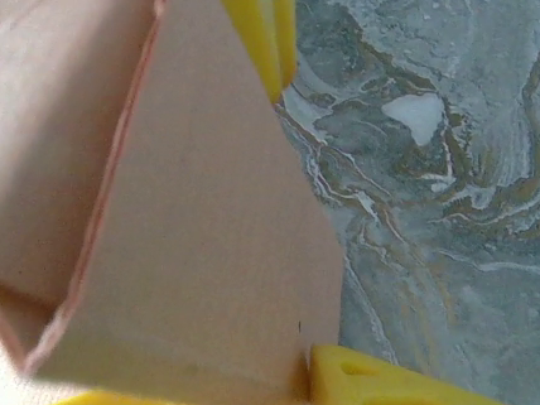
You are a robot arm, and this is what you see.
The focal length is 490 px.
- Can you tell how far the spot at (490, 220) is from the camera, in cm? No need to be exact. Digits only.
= 14
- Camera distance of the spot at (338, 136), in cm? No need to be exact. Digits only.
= 17
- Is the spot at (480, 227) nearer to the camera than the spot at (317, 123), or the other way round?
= spot at (480, 227)
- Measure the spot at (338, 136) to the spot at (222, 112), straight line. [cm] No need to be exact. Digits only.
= 11
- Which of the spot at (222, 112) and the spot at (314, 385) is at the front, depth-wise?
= spot at (222, 112)
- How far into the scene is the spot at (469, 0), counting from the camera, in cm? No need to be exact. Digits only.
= 18
